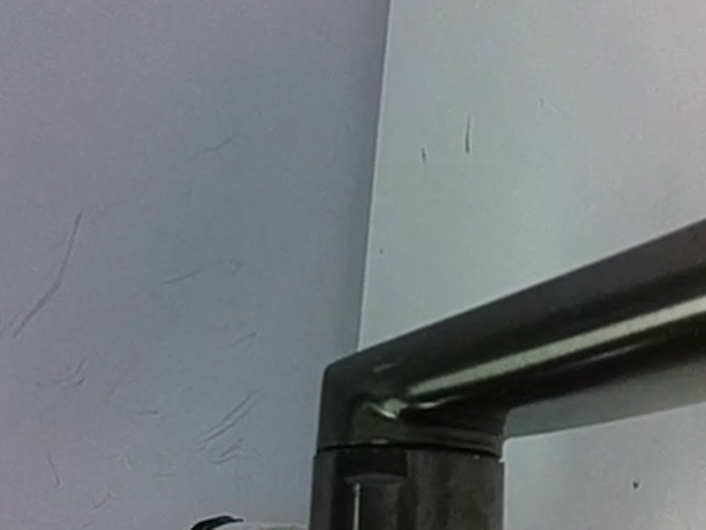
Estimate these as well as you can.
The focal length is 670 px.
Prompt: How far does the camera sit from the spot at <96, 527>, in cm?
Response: 54.9 cm

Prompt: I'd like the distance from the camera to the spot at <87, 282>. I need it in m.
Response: 0.542 m

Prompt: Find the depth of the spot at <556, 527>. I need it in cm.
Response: 34.2 cm

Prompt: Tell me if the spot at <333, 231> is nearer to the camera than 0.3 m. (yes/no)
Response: No

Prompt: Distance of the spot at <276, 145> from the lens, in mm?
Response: 601 mm

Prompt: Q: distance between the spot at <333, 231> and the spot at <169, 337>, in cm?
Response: 17.8 cm

